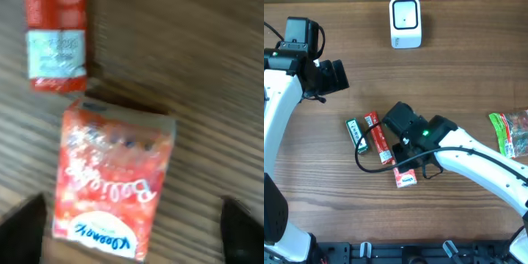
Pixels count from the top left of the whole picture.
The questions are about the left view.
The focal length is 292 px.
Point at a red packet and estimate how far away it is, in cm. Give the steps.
Location: (113, 178)
Opposite edges: (58, 166), (159, 191)
Span in the image = sqrt((159 - 58)^2 + (191 - 166)^2) = 104 px
Physical span: about 4.9 cm
Depth = focal length * physical span / span in the image = 292 * 4.9 / 104 = 13.8 cm
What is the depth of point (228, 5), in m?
0.135
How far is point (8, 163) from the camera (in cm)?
17.4
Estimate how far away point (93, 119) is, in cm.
13.1
